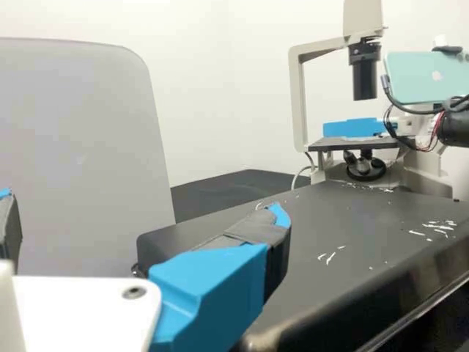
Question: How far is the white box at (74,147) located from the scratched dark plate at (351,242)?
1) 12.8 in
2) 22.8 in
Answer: 1)

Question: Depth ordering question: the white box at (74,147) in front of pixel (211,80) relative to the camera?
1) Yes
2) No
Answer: 1)

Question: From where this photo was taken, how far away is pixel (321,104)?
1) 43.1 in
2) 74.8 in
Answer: 1)

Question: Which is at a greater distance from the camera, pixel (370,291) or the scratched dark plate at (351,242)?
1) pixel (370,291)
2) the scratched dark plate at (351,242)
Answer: 2)

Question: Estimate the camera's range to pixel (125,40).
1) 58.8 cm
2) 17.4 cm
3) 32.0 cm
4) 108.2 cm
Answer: 4)

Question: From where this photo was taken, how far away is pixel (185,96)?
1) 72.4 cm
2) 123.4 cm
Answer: 2)

